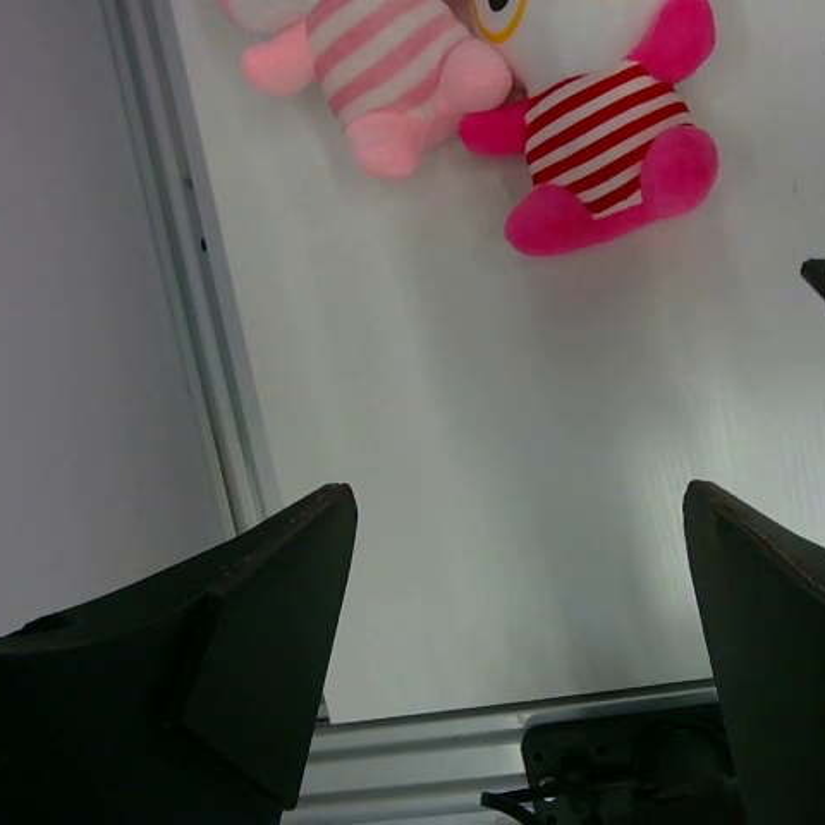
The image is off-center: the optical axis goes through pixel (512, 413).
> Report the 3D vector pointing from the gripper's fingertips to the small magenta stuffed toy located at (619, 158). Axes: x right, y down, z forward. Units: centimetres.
(5.2, -14.6, 18.4)
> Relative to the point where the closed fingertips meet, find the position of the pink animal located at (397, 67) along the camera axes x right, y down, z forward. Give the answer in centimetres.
(-5.9, -19.5, 19.1)
